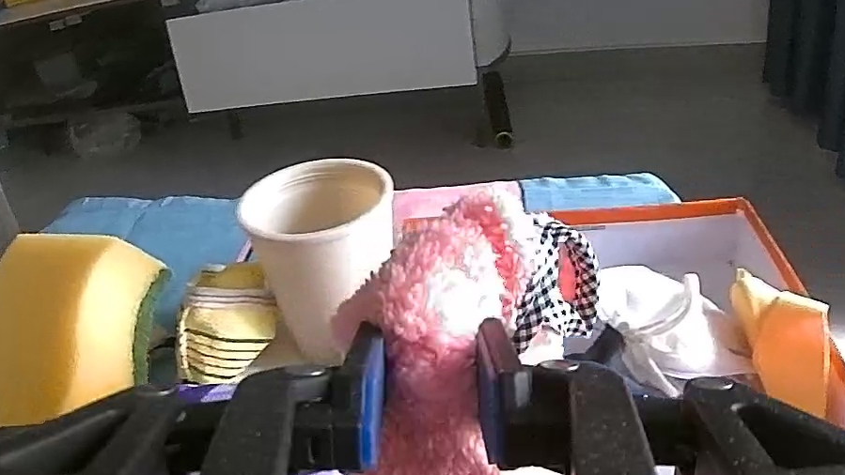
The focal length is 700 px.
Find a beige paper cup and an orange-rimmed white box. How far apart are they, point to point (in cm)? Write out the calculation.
Beige paper cup: pixel (307, 200), depth ≈ 40.3 cm
Orange-rimmed white box: pixel (710, 238), depth ≈ 41.5 cm
Offset across the image ≈ 25.0 cm
Depth offset = 41.5 - 40.3 = 1.2 cm
Straight-line distance = sqrt(offset across the image^2 + depth offset^2) = sqrt(25.0^2 + 1.2^2) = 25.0 cm
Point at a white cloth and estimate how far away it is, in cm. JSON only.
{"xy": [679, 335], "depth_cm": 31.4}
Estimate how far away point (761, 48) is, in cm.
160.1
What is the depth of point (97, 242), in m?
0.191
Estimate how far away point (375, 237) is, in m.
0.357
